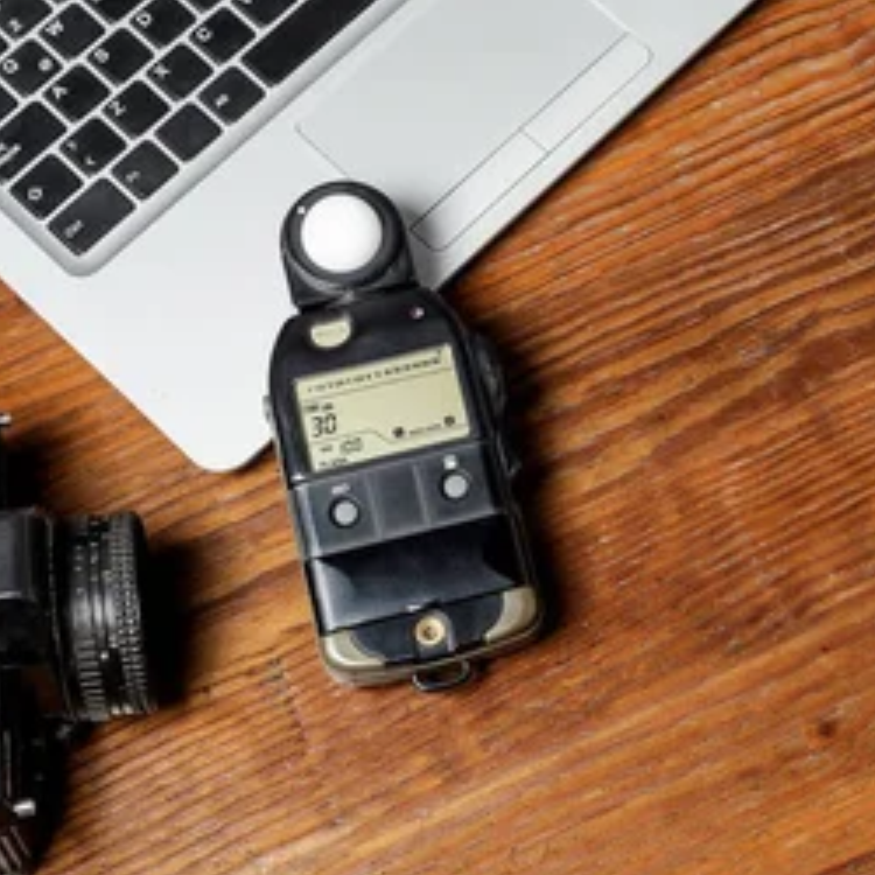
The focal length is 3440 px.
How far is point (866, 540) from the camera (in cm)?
106.0
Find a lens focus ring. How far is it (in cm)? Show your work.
Location: (106, 617)
Endpoints: (99, 519), (113, 715)
Span in pixels = √((113 − 99)² + (715 − 519)²) = 196 px
True span ≈ 5.8 cm
Distance = focal length × true span ÷ span in pixels = 3440 × 5.8 ÷ 196 = 101.8 cm
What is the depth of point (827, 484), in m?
1.066
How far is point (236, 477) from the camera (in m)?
1.066
